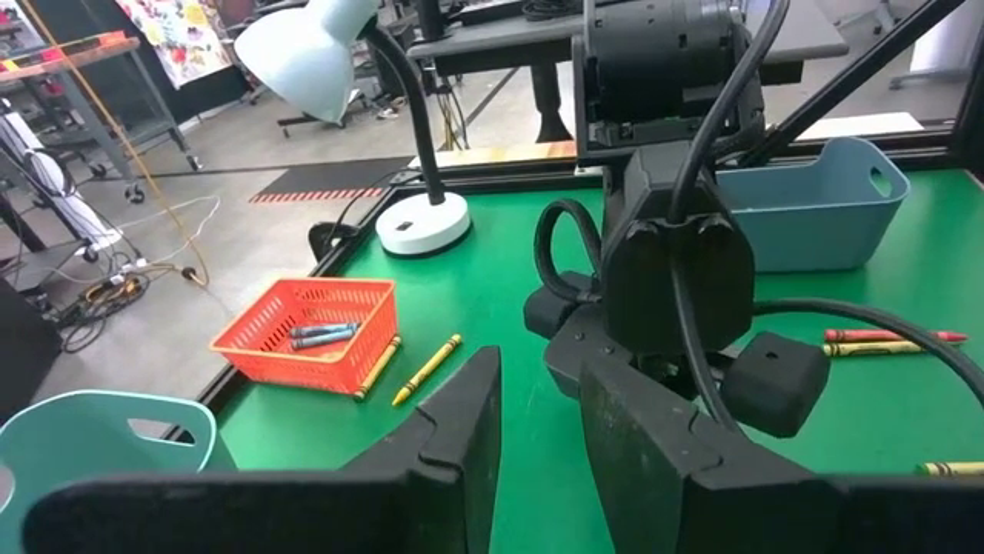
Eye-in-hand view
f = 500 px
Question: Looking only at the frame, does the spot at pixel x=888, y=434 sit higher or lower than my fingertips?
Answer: In the frame, the spot at pixel x=888, y=434 appears lower than the fingertips.

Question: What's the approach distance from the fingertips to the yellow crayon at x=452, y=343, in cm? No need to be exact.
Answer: The along-axis distance from the fingertips to the yellow crayon at x=452, y=343 works out to 33 cm.

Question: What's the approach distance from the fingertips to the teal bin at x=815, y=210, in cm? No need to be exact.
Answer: The along-axis distance from the fingertips to the teal bin at x=815, y=210 works out to 32 cm.

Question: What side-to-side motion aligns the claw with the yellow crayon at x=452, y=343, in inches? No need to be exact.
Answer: Centering the tool tip on the yellow crayon at x=452, y=343 calls for a sideways translation of 2 in left.

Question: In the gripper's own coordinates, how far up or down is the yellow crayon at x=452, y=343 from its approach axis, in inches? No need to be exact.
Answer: The up/down offset of the yellow crayon at x=452, y=343 from the tool axis, in the tool frame, is 6 in down.

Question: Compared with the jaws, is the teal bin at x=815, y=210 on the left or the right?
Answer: To reach the teal bin at x=815, y=210, the hand has to go right.

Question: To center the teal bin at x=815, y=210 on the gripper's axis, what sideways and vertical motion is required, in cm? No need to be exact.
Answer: The sideways and vertical offset from the gripper's axis to the teal bin at x=815, y=210 is 26 cm right and 3 cm down.

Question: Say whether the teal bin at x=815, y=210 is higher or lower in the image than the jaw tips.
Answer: The teal bin at x=815, y=210 is higher in the image.

